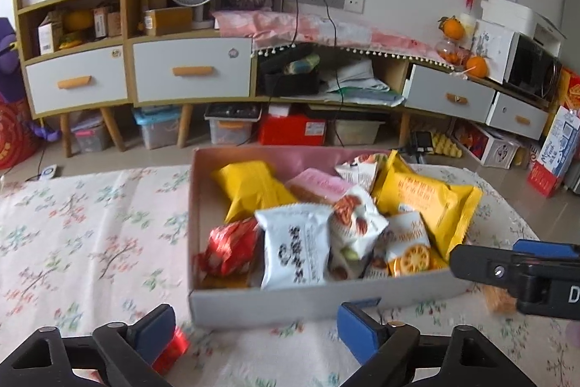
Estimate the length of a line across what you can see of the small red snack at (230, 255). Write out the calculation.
Physical size ≈ 3.7 cm
Edges: (224, 225), (234, 273)
Size in the image = √((234 - 224)² + (273 - 225)²) = 49 px
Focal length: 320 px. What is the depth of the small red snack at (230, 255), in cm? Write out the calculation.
Depth = focal length · physical size / size in the image = 320 · 3.7 / 49 = 24.2 cm
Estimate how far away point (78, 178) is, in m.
0.370
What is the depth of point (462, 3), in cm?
91.7
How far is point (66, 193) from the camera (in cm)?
34.3
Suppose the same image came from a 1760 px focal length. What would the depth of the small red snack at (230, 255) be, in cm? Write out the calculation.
Depth = focal length · physical size / size in the image = 1760 · 3.7 / 49 = 132.9 cm
